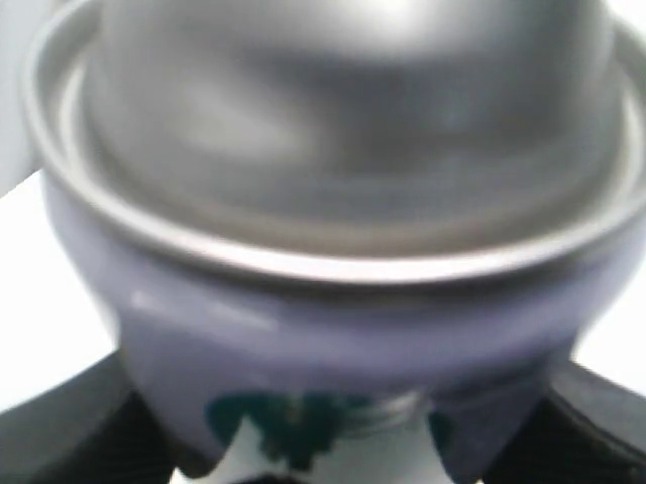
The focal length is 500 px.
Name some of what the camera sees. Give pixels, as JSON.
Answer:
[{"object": "can", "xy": [333, 202]}]

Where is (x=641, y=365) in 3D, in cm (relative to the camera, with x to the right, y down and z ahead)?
(17.1, 7.8, 26.9)

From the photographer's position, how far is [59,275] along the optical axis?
19.44 inches

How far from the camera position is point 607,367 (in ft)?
0.903

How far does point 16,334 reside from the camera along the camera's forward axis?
19.17 inches

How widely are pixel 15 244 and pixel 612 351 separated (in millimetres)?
558

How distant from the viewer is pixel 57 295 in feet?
1.587

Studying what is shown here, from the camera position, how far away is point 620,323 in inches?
11.03

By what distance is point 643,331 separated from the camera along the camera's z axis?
0.274m

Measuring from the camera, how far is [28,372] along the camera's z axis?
46.1 centimetres

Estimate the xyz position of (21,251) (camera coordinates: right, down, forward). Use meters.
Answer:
(-0.318, 0.034, 0.533)

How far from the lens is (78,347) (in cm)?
44.7
